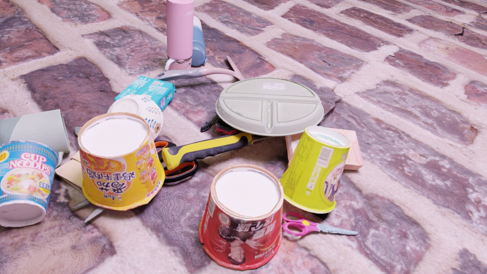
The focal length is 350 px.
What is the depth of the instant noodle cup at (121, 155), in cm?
57.4
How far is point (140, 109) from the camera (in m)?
0.652
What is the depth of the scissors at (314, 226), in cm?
59.3
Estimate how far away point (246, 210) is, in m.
0.488
